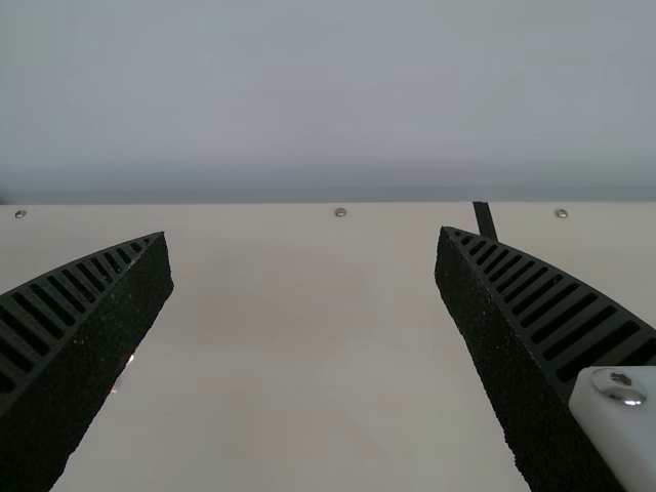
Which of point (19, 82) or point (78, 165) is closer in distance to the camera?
point (19, 82)

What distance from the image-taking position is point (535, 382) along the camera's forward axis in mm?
71

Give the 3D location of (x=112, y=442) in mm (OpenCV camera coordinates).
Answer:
(-183, 166, 335)

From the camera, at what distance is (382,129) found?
484mm

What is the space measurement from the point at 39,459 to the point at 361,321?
13.16 inches

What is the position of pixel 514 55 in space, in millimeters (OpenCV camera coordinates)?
(192, -197, 413)

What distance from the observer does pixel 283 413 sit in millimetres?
340

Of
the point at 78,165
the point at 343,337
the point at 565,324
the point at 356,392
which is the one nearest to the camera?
the point at 565,324

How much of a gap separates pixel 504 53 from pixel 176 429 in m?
0.477

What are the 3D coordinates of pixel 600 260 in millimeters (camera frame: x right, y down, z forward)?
(282, 16, 413)

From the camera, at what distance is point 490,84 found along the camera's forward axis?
438 millimetres

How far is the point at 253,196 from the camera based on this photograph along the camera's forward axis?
56.0cm

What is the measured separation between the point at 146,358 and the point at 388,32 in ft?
1.315

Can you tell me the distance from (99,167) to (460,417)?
0.534 metres

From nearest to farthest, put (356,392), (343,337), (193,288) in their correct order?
(356,392), (343,337), (193,288)

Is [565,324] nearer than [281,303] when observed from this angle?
Yes

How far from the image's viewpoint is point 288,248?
460 millimetres

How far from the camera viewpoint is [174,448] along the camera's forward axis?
328 mm

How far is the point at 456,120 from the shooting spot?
0.470m

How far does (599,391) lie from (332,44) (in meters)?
0.425

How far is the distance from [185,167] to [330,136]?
0.655 ft

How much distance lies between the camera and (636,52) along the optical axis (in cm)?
40.4

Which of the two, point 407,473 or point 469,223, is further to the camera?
point 469,223
